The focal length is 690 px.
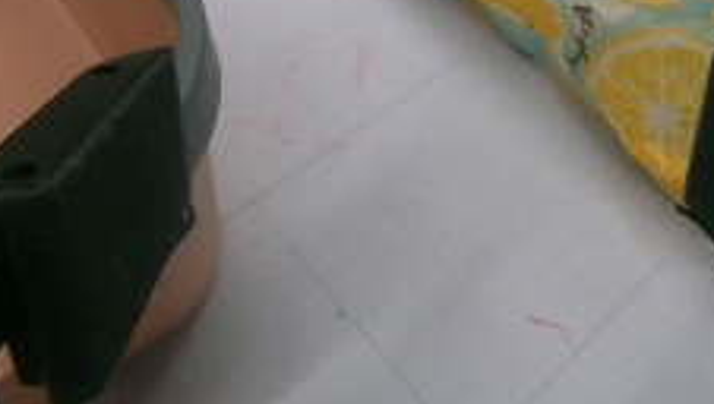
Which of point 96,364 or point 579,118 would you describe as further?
point 579,118

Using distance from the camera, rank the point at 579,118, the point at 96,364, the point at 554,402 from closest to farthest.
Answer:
the point at 96,364 < the point at 554,402 < the point at 579,118

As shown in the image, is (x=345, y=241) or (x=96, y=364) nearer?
(x=96, y=364)

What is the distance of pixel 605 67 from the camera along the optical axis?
0.700ft

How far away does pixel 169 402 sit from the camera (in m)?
0.180

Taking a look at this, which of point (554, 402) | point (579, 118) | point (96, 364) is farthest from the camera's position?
point (579, 118)

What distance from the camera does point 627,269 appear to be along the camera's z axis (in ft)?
0.651

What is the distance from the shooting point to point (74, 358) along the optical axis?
7.5 cm

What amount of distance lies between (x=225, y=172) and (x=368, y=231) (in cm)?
4.7

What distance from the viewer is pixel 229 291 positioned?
0.634 feet

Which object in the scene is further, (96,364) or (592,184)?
(592,184)

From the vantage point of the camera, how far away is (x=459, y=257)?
7.86 inches

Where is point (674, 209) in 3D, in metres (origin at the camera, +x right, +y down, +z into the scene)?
(0.098, 0.002, 0.207)

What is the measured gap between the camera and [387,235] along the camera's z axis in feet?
0.662

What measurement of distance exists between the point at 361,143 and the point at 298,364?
7.0 centimetres

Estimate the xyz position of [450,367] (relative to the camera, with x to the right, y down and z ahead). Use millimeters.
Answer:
(25, 44, 186)

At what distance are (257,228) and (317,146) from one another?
3.2cm

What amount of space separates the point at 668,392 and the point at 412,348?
0.229 ft

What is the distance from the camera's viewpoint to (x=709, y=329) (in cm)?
19.1

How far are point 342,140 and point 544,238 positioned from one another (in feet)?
0.225

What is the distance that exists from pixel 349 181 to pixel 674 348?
104mm

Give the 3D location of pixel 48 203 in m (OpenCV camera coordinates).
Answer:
(-0.030, 0.000, 0.069)

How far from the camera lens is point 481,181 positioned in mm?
210
